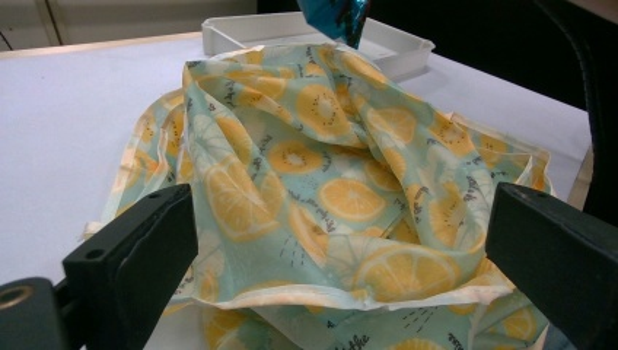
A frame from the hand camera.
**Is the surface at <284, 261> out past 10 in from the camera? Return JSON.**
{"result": false}

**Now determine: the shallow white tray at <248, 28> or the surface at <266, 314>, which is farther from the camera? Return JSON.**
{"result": "shallow white tray at <248, 28>"}

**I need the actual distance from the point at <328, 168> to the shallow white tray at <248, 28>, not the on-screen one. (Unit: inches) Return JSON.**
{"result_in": 12.6}

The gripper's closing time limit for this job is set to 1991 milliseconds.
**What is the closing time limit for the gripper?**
The gripper's closing time limit is 1991 milliseconds.

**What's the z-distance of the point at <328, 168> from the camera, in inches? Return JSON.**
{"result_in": 10.7}

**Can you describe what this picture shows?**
A crumpled green fabric item with a yellow fruit print lies on a white table between two black gripper fingers, with a white tray and something shiny and blue behind it.

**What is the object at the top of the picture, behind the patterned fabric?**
A shallow white tray

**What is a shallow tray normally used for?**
It is normally used for holding or carrying things.

